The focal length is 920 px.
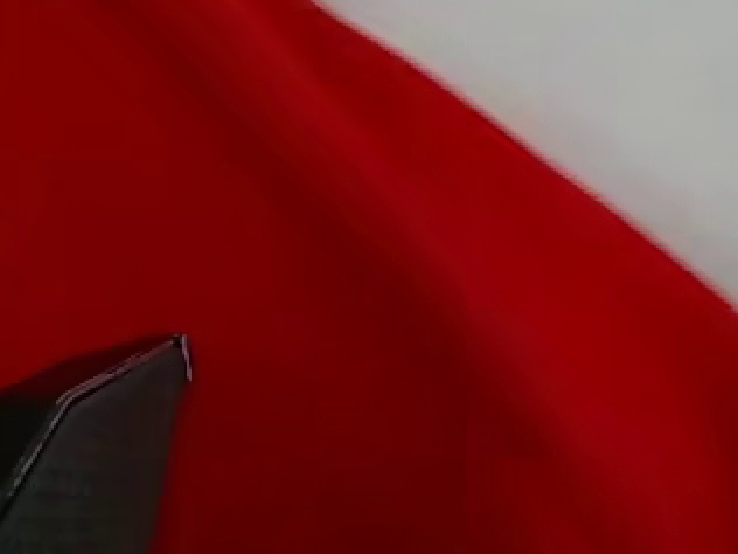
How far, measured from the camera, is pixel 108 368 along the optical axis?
83mm

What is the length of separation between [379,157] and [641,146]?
0.111ft

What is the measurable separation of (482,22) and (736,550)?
73mm

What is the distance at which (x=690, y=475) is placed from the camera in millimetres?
91

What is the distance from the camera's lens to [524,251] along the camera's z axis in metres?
0.101

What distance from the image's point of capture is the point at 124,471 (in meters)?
0.084

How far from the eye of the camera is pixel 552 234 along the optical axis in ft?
0.339

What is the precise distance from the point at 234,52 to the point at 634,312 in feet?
0.176

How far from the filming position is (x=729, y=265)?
10.3cm

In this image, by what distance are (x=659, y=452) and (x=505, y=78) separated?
0.052m

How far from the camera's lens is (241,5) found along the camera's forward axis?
0.358 ft

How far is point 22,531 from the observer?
2.65 inches

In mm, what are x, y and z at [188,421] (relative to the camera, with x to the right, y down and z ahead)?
(-18, 15, 97)

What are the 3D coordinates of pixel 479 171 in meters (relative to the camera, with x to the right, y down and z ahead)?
(0.013, -0.012, 0.108)

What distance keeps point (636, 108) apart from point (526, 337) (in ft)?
0.124

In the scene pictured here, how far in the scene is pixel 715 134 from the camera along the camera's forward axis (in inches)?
4.37

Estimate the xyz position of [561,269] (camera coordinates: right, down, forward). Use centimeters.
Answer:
(2.2, -0.1, 10.0)
